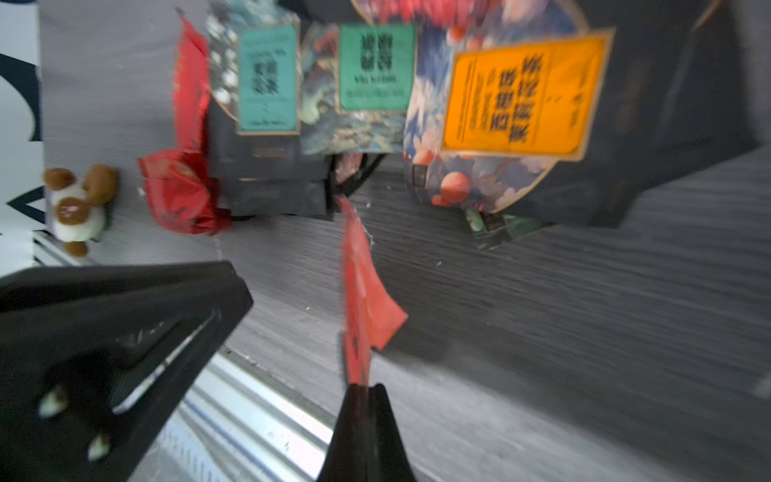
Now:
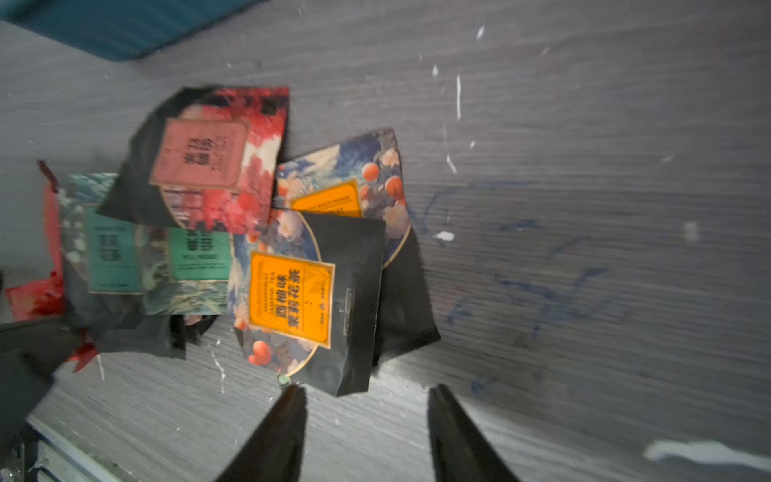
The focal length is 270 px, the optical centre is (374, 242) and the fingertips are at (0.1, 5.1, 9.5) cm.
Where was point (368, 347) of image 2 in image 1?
[648, 151]
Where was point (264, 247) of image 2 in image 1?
[477, 43]
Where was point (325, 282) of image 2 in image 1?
[591, 62]
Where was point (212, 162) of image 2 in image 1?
out of view
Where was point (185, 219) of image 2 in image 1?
[373, 14]
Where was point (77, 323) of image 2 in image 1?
[220, 175]
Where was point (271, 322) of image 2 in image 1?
[479, 142]
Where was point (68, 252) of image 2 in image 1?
[215, 90]
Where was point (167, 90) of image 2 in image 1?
out of view
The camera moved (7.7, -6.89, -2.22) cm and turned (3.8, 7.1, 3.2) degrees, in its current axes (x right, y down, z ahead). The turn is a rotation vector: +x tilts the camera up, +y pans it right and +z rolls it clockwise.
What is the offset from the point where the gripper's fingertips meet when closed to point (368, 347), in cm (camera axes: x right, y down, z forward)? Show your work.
Match in image 1: (648, 151)
Lens distortion: small
With the camera's turn undone = (648, 151) rotated by (-3.8, -7.1, -3.2) degrees = (579, 166)
Disparity in x = 579 - 368 = 211 px
Pixels from centre = 579 - 374 = 205 px
Depth = (focal length * move right - pixels from centre * move ahead) / disparity = (270 * 7.7 - 205 * (-2.22)) / 211 = (2079 - (-455.1)) / 211 = 2534.1 / 211 = 12.0 cm
Right of the camera ~ -0.2 cm
Down from the camera ~ 4.3 cm
Offset = (right, down, depth) - fingertips = (-0.2, 4.3, 12.0) - (0.1, 5.1, 9.5) = (-0.3, -0.8, 2.5) cm
Between the fingers? no
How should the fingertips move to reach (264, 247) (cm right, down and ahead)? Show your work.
Match in image 1: (477, 43)
Lens distortion: small
With the camera's turn undone = (477, 43) rotated by (-3.8, -7.1, -3.2) degrees = (427, 72)
Disparity in y = 72 - 247 = -175 px
Pixels from centre = 72 - 242 = -170 px
Depth = (focal length * move down - pixels from centre * move ahead) / disparity = (270 * (-6.89) - (-170) * (-2.22)) / (-175) = (-1860.3 - 377.4) / (-175) = -2237.7 / (-175) = 12.8 cm
Right of the camera = (x - centre x) * depth / focal length = (264 - 374) * 12.8 / 270 = -5.2 cm
Down from the camera = (y - centre y) * depth / focal length = (247 - 242) * 12.8 / 270 = 0.2 cm
Offset = (right, down, depth) - fingertips = (-5.2, 0.2, 12.8) - (0.1, 5.1, 9.5) = (-5.3, -4.9, 3.3) cm
Between the fingers? no
